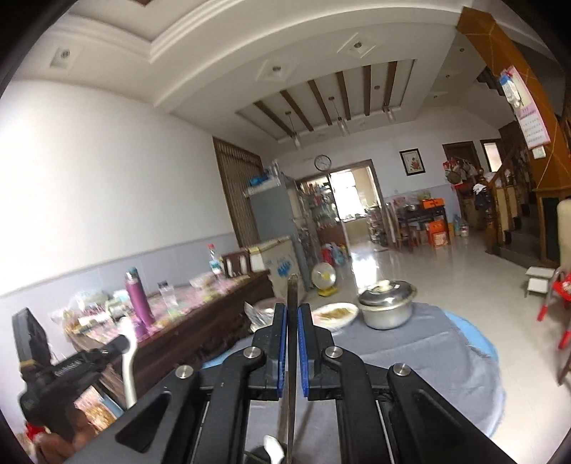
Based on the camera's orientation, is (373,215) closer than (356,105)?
No

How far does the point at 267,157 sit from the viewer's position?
4.392m

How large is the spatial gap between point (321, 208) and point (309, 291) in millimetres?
2366

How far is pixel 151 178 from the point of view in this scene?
5.455ft

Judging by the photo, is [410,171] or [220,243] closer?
[220,243]

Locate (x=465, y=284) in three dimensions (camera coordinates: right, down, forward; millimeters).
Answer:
(1892, 353, 1774)

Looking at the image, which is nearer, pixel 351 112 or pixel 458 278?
pixel 458 278

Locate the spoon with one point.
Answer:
(129, 361)

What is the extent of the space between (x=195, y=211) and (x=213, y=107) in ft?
4.446

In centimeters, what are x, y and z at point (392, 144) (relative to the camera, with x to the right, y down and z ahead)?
(228.8, -238.3, 406.4)

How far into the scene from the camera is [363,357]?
1.748 feet

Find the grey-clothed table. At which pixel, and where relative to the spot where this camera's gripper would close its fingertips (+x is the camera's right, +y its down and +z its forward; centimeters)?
(435, 361), offset (35.9, 23.1, 26.9)

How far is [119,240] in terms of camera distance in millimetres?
1287

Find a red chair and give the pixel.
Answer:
(559, 289)

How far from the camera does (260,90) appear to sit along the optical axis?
83.37 inches

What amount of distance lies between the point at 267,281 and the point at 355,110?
3.715 metres

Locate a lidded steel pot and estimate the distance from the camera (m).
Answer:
(387, 303), 0.612 m

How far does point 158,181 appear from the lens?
174.0 cm

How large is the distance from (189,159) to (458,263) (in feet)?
12.204

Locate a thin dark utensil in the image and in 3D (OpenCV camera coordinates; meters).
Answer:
[293, 293], at (0.002, 0.023, 0.121)

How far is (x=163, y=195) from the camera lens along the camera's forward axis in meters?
1.797

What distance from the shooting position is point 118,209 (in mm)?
1300
